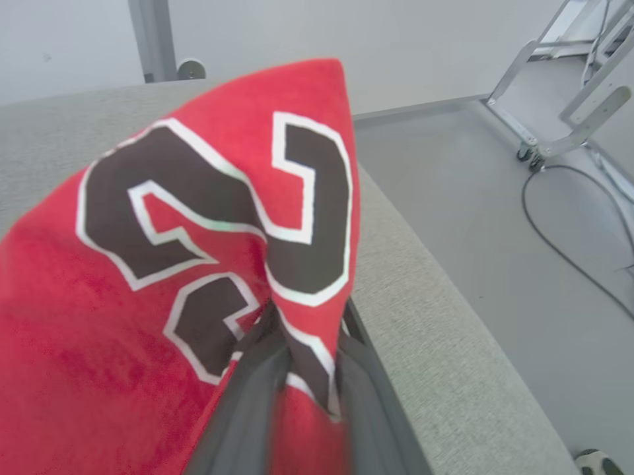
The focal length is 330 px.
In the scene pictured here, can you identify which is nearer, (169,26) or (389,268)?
(389,268)

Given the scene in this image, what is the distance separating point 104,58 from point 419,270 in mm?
437

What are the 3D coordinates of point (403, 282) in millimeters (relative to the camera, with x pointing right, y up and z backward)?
(61, -31, -231)

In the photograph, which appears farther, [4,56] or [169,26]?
[169,26]

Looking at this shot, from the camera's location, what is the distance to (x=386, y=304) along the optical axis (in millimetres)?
217

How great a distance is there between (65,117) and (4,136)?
46 millimetres

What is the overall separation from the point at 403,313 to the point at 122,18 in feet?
1.443

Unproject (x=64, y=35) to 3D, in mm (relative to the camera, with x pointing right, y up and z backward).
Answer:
(-282, 227, -343)

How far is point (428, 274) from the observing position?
0.787 ft

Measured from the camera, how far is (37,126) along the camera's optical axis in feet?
0.816

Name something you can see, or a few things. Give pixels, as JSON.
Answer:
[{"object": "wheeled metal stand", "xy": [570, 113]}, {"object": "garment", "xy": [82, 330]}]

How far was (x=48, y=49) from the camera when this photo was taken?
34.4 centimetres

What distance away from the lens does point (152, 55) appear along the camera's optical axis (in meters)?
0.422

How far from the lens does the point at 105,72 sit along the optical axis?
394mm

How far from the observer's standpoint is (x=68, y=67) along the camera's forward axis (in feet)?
1.208

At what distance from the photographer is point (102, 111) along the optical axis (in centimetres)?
27.6

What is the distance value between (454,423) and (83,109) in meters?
0.363
